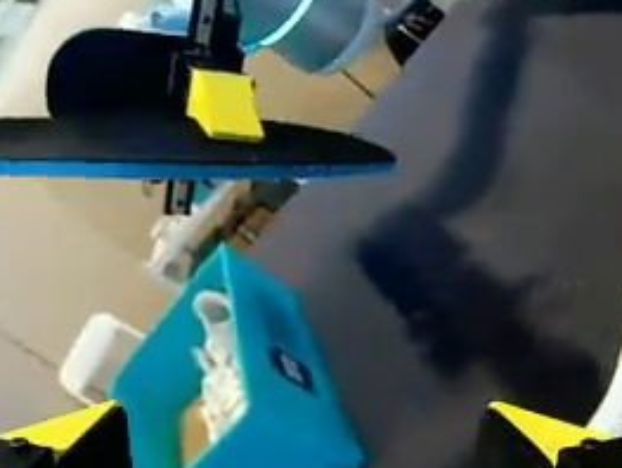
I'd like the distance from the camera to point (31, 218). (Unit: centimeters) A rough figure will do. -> 238 cm
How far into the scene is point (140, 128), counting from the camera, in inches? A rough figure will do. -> 7 in
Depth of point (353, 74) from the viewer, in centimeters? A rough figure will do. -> 232 cm
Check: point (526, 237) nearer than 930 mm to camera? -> yes
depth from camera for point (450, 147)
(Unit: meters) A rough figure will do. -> 0.66 m
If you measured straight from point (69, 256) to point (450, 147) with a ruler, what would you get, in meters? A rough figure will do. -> 2.34 m
